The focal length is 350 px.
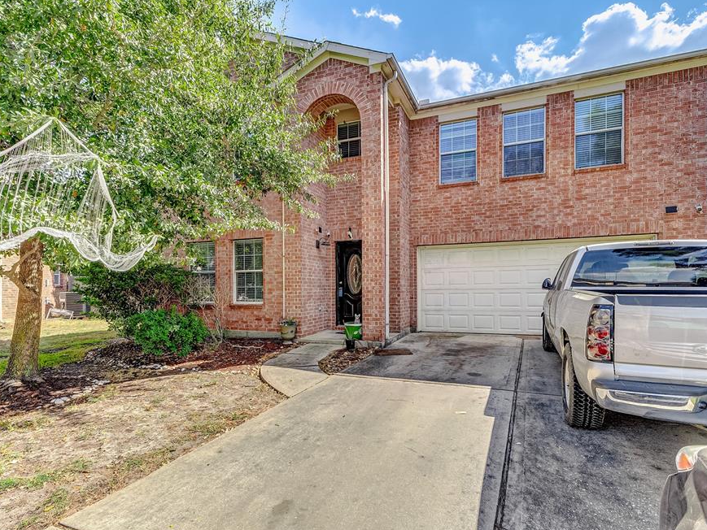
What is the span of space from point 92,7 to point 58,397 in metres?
4.78

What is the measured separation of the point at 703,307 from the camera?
7.63 feet

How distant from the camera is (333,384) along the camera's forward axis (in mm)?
5025

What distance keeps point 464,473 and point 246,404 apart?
280cm

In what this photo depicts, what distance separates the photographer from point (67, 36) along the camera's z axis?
396 centimetres

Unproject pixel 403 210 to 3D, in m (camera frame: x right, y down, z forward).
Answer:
(1.28, -1.40, 8.84)

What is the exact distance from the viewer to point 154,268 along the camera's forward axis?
24.1ft

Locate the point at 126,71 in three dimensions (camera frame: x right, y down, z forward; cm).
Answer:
(-281, -240, 444)

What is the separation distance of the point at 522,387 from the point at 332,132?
777cm

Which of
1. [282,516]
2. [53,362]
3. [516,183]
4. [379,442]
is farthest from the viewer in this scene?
[516,183]

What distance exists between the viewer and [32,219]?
349cm

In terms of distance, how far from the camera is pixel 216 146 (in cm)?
573

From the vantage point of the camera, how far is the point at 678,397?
2331mm

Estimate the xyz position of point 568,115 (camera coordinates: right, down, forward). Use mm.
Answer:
(5043, -3493, 7975)

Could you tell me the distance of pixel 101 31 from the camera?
418 centimetres

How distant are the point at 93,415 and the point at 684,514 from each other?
513 centimetres

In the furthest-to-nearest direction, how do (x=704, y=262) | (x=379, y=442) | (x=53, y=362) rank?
(x=53, y=362)
(x=704, y=262)
(x=379, y=442)

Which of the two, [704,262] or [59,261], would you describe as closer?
[704,262]

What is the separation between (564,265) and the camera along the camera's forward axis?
17.6ft

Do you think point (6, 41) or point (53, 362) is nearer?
point (6, 41)

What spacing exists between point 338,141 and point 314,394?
22.9ft

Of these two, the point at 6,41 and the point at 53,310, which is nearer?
the point at 6,41

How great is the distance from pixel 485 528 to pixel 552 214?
7686 millimetres
